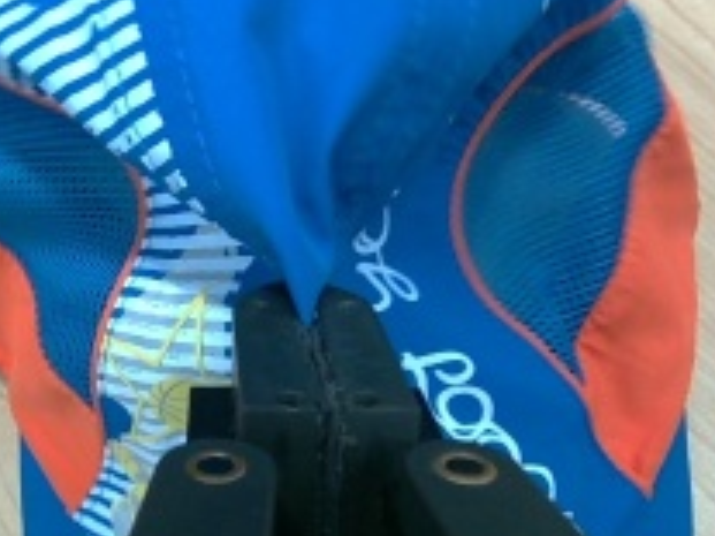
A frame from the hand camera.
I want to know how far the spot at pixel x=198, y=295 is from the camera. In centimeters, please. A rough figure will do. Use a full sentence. Looking through the camera, the spot at pixel x=198, y=295 is about 12 cm away.
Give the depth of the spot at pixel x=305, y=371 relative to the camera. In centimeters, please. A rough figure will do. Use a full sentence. Relative to the camera, the spot at pixel x=305, y=371 sits at a depth of 9 cm.
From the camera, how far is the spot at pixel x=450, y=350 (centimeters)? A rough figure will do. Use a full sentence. The camera is separated from the spot at pixel x=450, y=350 by 14 cm.
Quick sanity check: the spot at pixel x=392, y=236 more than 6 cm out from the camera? yes
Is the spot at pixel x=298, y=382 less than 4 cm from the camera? no
